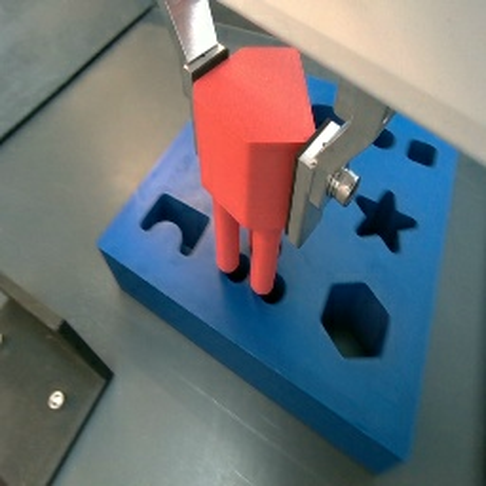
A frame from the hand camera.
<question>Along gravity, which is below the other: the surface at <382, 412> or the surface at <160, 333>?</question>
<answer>the surface at <160, 333></answer>
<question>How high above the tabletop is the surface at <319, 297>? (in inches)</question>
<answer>2in</answer>
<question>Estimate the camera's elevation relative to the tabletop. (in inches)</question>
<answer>9in</answer>
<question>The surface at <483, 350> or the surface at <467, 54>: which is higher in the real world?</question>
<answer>the surface at <467, 54></answer>
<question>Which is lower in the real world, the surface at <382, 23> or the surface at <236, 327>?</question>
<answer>the surface at <236, 327></answer>
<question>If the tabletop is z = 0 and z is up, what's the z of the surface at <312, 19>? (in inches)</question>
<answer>8in</answer>
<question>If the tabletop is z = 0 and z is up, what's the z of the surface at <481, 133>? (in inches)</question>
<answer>7in</answer>
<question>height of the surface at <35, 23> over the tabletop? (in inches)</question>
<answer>2in</answer>
